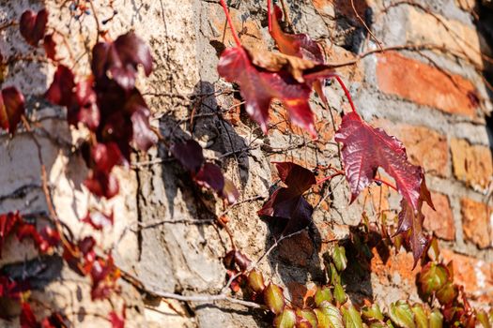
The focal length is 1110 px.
What's the distance to the cluster of red leaves located at x=108, y=108 from the camera position? Use metres. Just the number.
1.33

0.08 m of clearance, enough for the cluster of red leaves located at x=108, y=108? Yes or no?
No.

To grasp the green leaf located at x=433, y=277, what opening width is needed? Use metres. Just the number.
0.04

how wide would u say the red leaf located at x=375, y=156 is
Use metres. Just the number.
0.10

How far does the green leaf located at x=433, y=277 lie from the point of view of this shot? Use metres. Just the number.
1.73

How far from the camera would you say the red brick located at x=424, y=84 is? Use metres. Just the number.
1.87

I'm wondering how far the red leaf located at x=375, y=156 is from the red brick located at x=424, y=84. Use metres. Just the number.
0.42

